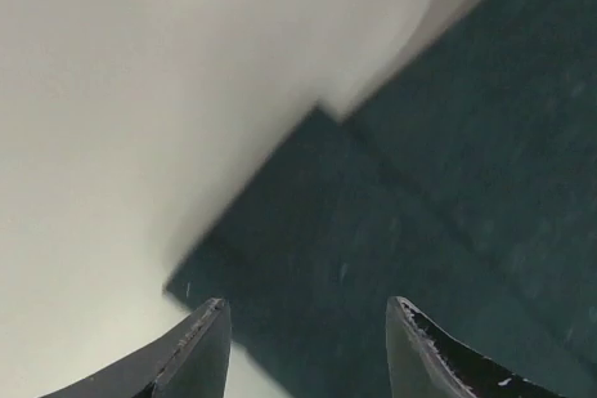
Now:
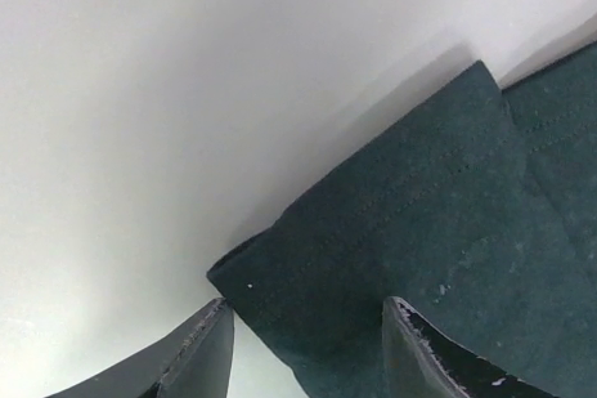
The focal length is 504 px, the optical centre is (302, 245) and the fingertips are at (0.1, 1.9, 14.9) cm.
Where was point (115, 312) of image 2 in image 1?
[92, 314]
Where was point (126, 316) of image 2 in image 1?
[103, 316]
